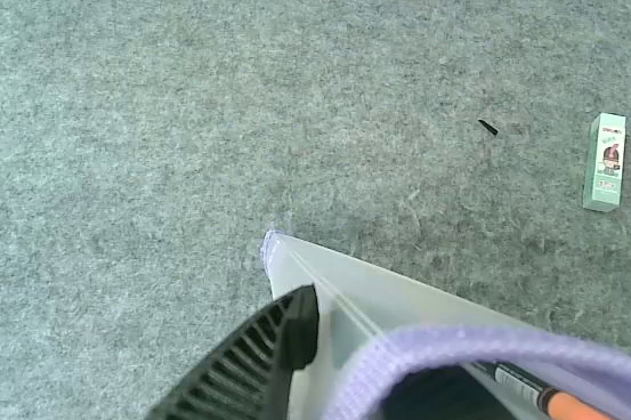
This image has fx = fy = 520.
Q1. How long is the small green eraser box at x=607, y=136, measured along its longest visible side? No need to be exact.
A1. about 0.05 metres

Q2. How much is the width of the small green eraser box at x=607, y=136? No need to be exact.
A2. about 0.02 metres

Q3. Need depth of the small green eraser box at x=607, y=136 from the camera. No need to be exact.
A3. about 0.28 metres

